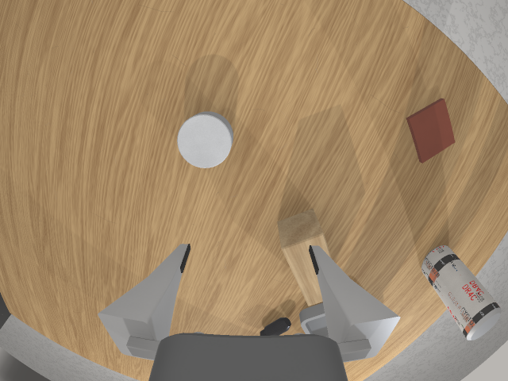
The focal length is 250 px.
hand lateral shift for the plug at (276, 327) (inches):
right: 1.3
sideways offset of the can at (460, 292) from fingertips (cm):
right: 24.1
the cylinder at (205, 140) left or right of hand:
left
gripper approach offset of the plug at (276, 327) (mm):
81
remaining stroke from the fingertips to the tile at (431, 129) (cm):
8.9
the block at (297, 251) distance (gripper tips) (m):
0.077
